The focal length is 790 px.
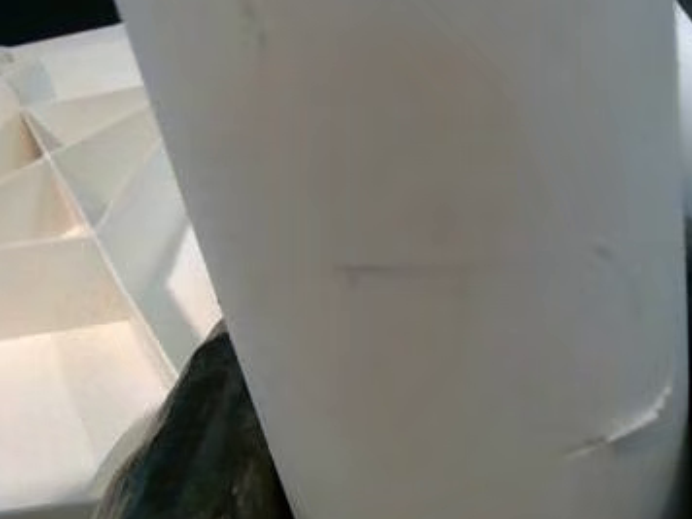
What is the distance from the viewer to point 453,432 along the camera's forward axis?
0.057m

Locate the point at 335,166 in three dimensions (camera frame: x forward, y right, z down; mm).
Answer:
(52, -1, -6)

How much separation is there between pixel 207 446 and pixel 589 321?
0.030 metres

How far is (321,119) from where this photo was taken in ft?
0.168

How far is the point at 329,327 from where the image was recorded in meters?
0.056

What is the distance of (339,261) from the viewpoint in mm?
54

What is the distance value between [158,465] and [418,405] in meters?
0.020

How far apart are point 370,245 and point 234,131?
0.012m

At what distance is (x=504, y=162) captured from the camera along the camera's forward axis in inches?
1.99

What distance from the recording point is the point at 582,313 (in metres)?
0.054

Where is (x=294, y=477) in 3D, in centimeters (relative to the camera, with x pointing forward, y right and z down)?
(6.3, -0.4, 1.7)

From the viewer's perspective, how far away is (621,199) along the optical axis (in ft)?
0.171

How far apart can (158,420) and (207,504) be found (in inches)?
0.45

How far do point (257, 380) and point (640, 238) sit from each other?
0.100 ft

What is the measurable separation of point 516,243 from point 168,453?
3.1cm

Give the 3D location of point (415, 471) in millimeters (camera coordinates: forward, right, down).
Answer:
(59, 5, 16)

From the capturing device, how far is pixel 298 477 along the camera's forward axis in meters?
0.063

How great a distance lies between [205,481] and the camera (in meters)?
0.059
